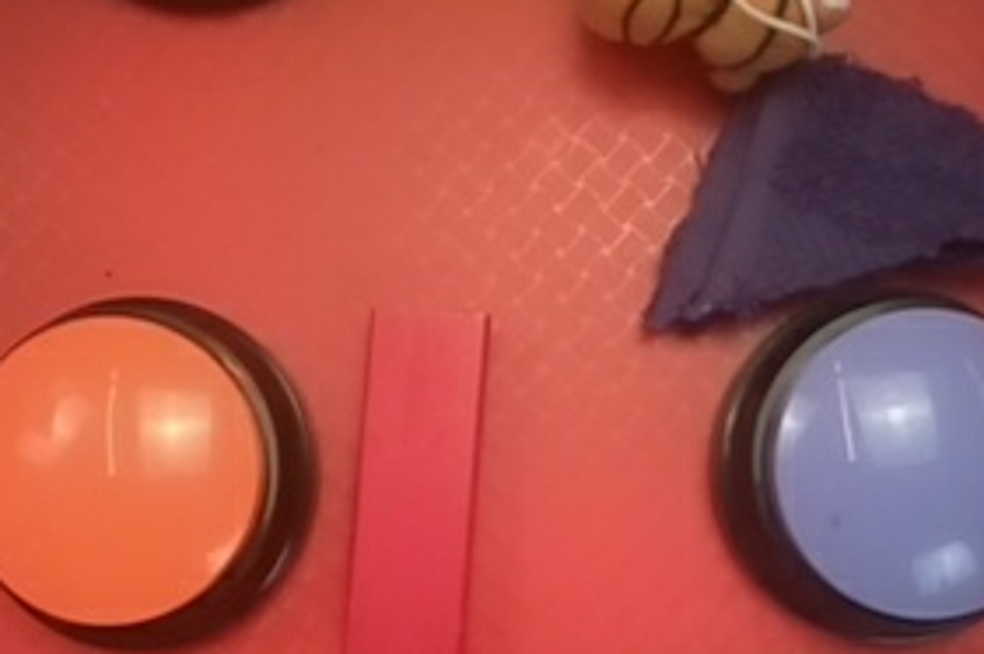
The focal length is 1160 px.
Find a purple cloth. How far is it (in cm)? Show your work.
Pixel: (838, 180)
Edges: (862, 68), (898, 267)
Span in pixels = sqrt((898 - 862)**2 + (267 - 68)**2) = 202 px
Real span ~ 5.1 cm
Distance = focal length * real span / span in pixels = 1160 * 5.1 / 202 = 29.3 cm
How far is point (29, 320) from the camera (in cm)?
29.3
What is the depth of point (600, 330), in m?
0.294
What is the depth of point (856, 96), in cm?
28.0
